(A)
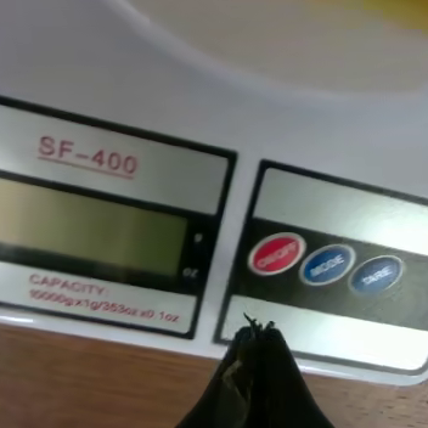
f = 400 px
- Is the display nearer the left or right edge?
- Left
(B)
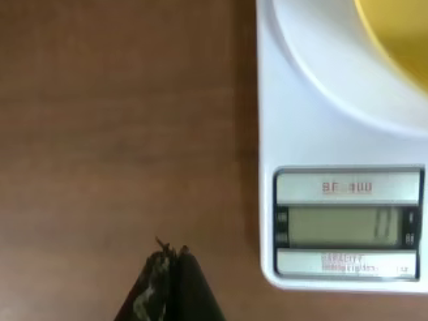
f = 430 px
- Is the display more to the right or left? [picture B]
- Right
